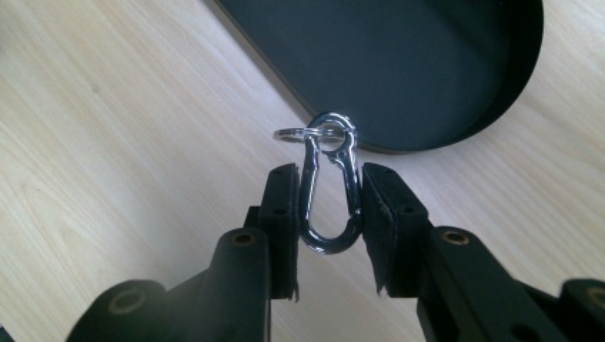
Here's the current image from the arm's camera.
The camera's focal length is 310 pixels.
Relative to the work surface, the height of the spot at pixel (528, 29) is 2 cm.
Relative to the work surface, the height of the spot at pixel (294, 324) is 0 cm.
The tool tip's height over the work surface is 10 cm.
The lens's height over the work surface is 21 cm.
